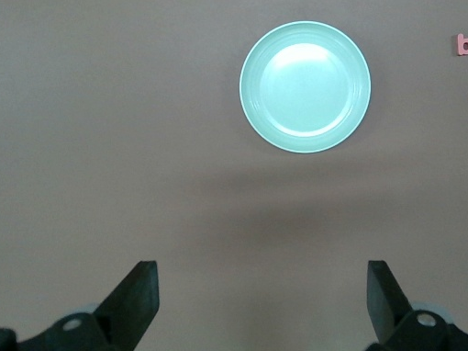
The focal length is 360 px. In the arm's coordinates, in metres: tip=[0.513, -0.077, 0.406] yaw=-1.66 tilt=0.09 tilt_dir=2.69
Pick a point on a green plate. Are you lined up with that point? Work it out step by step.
Green plate: pixel (305, 88)
Going straight down, the gripper lands at: (287, 130)
Gap right in the picture ~ 0.028 m
Gap up in the picture ~ 0.064 m
Picture right, in the arm's axes = (cos(yaw), sin(yaw)) = (cos(-1.66), sin(-1.66)) = (-0.089, -0.996)
Picture up, in the arm's axes = (-sin(yaw), cos(yaw)) = (0.996, -0.089)
Move = gap right * picture right + gap up * picture up = 0.028 * (-0.089, -0.996) + 0.064 * (0.996, -0.089) = (0.061, -0.034) m
Target = tip + move = (0.513, -0.077) + (0.061, -0.034) = (0.574, -0.111) m
Length of the move = sqrt(0.061**2 + (-0.034)**2) = 0.070 m
Lined up (within 0.02 m)? 0.070 >= 0.02, so no
